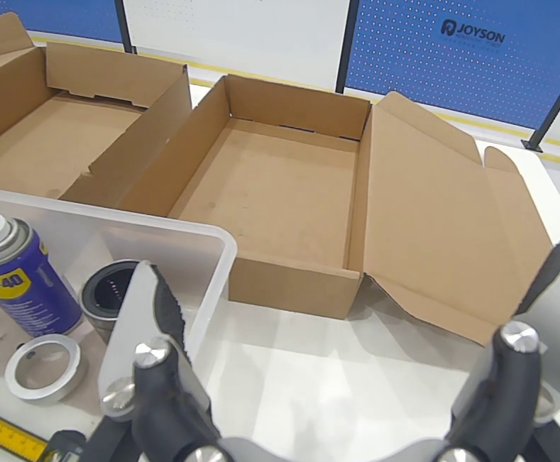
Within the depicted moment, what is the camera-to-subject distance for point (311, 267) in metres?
0.27

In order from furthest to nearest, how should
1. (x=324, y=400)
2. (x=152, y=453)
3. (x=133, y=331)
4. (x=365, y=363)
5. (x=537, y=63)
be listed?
(x=537, y=63) > (x=365, y=363) > (x=324, y=400) > (x=133, y=331) > (x=152, y=453)

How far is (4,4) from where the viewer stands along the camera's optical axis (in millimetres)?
2583

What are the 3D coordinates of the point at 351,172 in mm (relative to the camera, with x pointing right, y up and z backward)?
(99, 80, -461)

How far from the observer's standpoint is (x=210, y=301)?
8.26 inches

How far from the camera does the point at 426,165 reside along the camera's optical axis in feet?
1.35

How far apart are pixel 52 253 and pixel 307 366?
8.99 inches

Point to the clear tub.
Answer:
(99, 218)

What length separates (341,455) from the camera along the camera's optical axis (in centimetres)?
23.1

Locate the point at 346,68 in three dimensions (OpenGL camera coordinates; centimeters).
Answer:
(44.0, 108.5, -225.2)

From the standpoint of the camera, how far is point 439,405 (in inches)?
9.94

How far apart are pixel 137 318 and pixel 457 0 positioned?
2.44 meters

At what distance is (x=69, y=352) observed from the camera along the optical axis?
0.27m

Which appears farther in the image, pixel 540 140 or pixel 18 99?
pixel 540 140

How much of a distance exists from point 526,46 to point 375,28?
0.93 m

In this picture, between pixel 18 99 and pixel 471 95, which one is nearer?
pixel 18 99

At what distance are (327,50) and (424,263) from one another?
7.488 feet

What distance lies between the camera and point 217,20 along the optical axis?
2.28 m
